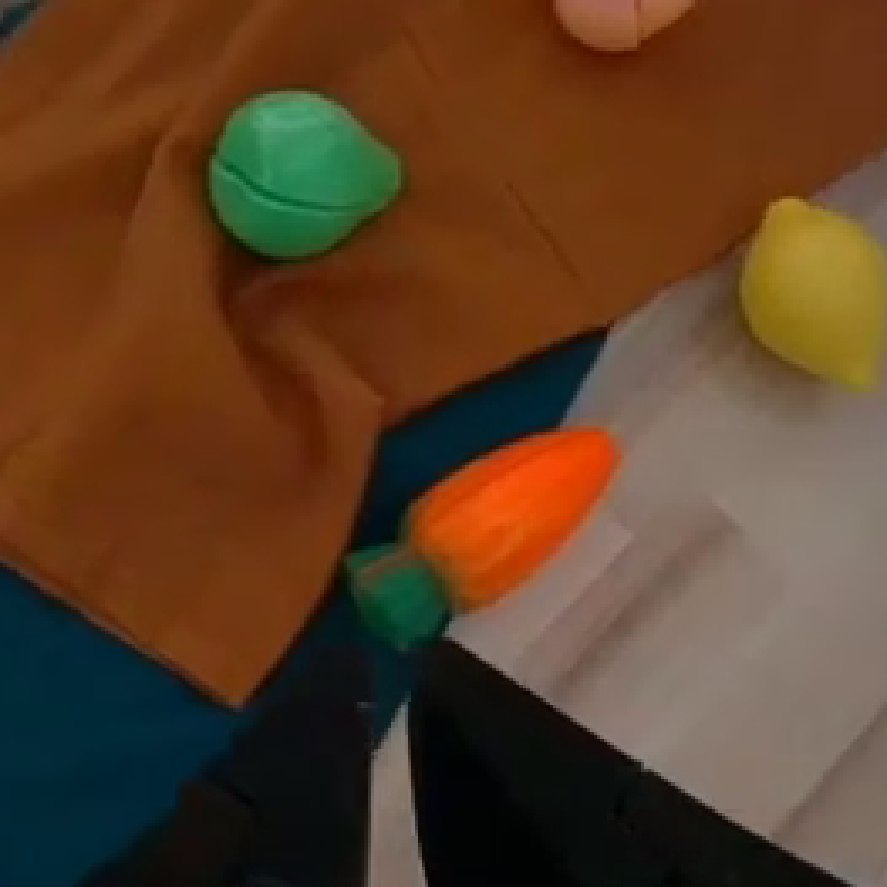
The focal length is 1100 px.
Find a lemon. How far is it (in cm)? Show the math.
Location: (817, 284)
Edge pixels: (796, 366), (846, 216)
Apparent span = √((846 − 796)² + (366 − 216)²) = 158 px
True span ≈ 4.8 cm
Distance = focal length × true span ÷ apparent span = 1100 × 4.8 ÷ 158 = 33.4 cm
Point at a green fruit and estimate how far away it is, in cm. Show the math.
Location: (301, 173)
Edge pixels: (233, 113), (350, 230)
Apparent span = √((350 − 233)² + (230 − 113)²) = 165 px
True span ≈ 5.0 cm
Distance = focal length × true span ÷ apparent span = 1100 × 5.0 ÷ 165 = 33.3 cm
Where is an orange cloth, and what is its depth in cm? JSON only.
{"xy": [123, 386], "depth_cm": 33.1}
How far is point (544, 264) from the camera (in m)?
0.36
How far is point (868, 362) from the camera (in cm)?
33.6
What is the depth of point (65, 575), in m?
0.34
